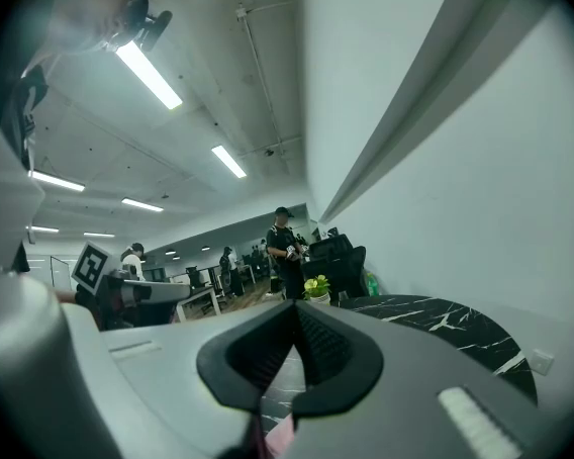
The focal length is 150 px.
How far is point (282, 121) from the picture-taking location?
234.6 cm

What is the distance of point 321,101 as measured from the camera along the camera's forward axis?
1.162 m

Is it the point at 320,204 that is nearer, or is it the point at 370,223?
the point at 370,223

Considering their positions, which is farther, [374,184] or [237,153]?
[237,153]

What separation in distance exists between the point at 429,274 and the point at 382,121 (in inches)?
35.13

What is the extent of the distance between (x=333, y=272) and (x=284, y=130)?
8.740 ft

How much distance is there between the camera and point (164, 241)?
4466 millimetres

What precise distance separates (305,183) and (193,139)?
299.5 centimetres

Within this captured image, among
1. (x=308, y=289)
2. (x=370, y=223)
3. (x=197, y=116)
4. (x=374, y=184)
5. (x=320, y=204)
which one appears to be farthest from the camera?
(x=320, y=204)

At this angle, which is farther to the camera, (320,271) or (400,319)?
(320,271)

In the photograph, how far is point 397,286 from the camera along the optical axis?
1.084m

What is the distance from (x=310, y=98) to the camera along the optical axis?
1414 millimetres

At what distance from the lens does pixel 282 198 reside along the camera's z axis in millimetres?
4305

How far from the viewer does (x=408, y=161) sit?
63.6cm

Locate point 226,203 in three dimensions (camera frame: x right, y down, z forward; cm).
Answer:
(-182.3, -77.1, 443.6)

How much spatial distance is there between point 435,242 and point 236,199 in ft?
14.919

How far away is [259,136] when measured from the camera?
2.756 meters

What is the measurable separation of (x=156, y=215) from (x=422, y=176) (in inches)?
256.27

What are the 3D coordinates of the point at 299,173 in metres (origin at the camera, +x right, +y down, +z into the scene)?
(0.362, -1.658, 4.309)

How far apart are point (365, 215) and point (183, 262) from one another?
5818 millimetres

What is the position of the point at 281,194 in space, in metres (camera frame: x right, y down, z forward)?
(-0.165, -1.004, 4.309)

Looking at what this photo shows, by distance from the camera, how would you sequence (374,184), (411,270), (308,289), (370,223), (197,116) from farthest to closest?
1. (197,116)
2. (370,223)
3. (374,184)
4. (411,270)
5. (308,289)

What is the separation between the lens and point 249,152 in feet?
10.011
